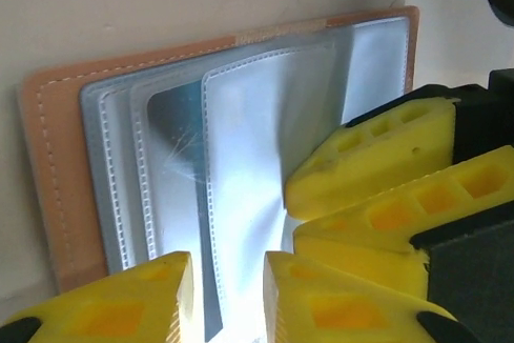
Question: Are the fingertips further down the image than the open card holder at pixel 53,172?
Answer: Yes.

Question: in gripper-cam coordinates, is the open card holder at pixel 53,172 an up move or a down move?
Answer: Up.

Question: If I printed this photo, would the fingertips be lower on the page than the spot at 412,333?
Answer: No.

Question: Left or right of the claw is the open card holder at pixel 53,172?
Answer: The answer is left.

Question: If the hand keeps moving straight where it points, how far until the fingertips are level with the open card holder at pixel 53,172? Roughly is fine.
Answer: Something like 12 mm.

